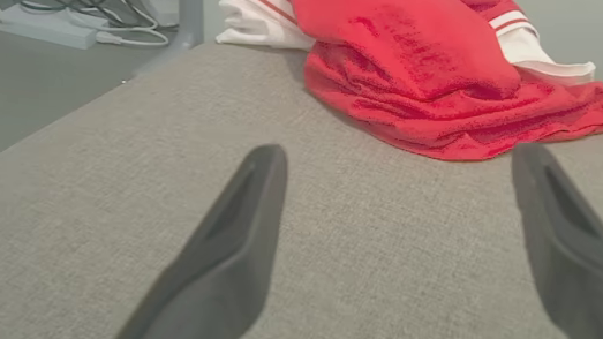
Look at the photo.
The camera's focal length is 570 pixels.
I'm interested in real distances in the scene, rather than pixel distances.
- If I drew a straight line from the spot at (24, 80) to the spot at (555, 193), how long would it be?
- Roughly 121.4 cm
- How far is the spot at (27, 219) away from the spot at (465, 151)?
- Roughly 23.6 cm
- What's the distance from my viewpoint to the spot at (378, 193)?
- Roughly 32.0 cm
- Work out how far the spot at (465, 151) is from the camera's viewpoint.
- Roughly 34.7 cm
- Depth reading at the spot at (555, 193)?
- Roughly 8.8 cm
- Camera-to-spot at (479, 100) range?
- Roughly 35.5 cm
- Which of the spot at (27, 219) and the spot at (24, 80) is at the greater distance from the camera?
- The spot at (24, 80)
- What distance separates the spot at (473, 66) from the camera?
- Roughly 35.6 cm
